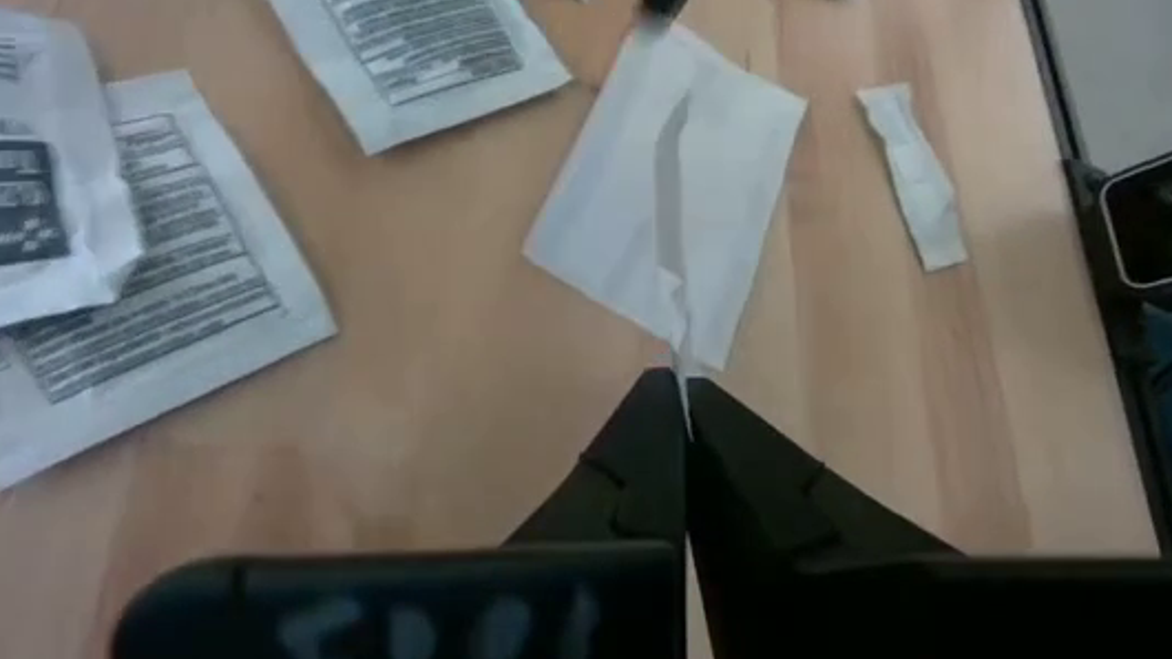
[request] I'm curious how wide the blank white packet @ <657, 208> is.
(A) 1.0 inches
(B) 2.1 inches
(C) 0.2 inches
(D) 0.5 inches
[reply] (B) 2.1 inches
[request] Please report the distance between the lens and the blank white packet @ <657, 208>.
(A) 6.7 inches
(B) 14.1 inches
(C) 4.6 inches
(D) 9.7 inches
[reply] (A) 6.7 inches
